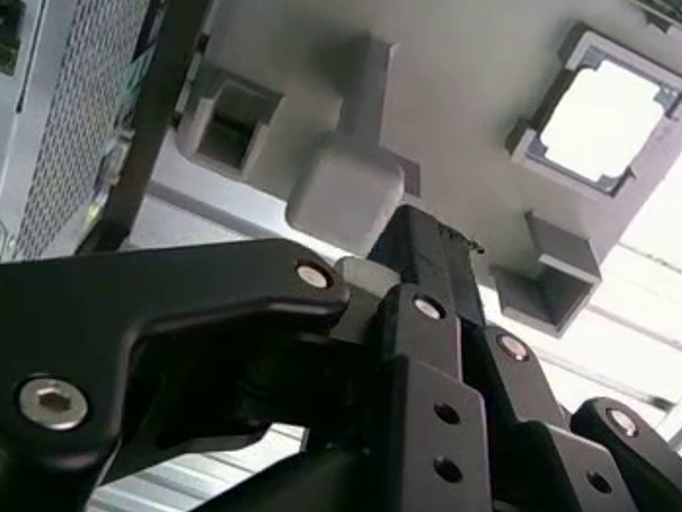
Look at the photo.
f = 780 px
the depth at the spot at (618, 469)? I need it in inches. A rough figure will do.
about 4 inches

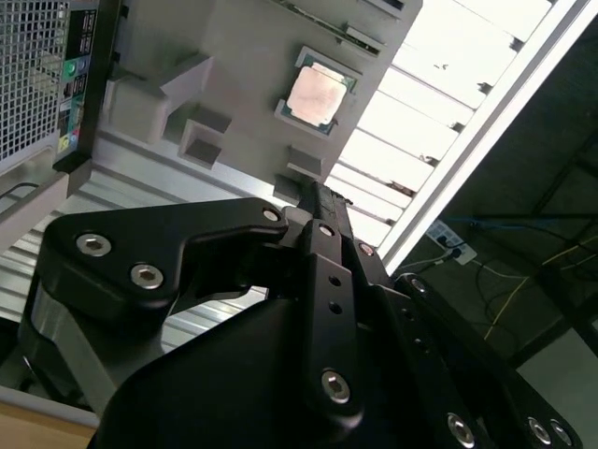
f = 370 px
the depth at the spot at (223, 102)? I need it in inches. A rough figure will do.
about 13 inches

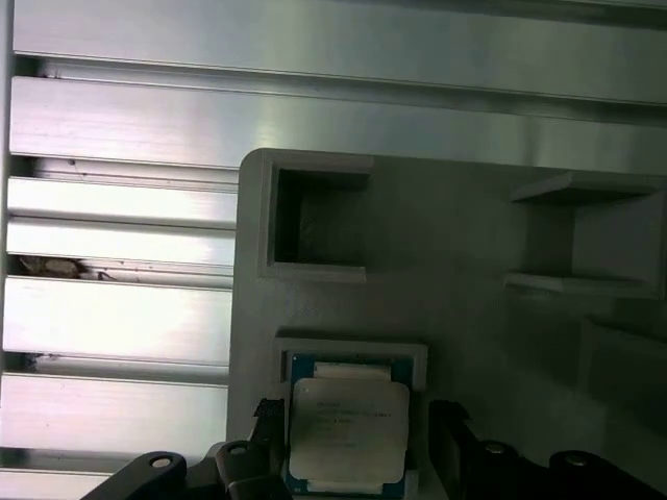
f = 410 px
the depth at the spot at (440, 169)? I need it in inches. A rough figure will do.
about 6 inches

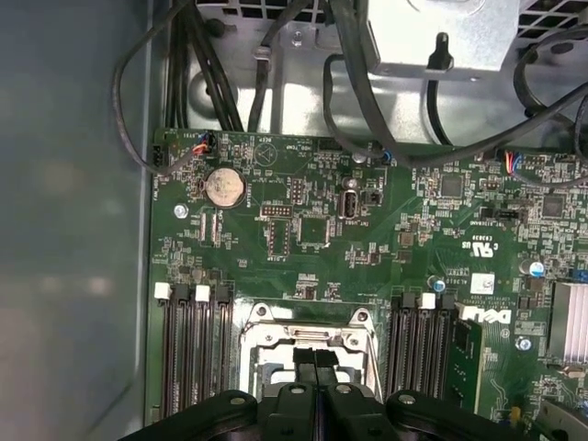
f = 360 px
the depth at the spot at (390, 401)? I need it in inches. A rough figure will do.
about 4 inches

